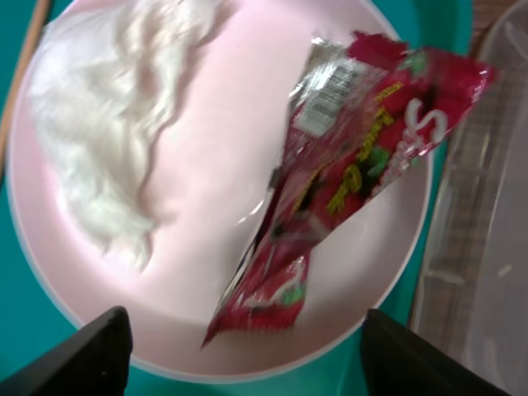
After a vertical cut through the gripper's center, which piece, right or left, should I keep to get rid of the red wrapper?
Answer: left
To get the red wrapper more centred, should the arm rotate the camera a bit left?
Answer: no
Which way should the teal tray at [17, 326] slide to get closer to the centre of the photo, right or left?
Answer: right
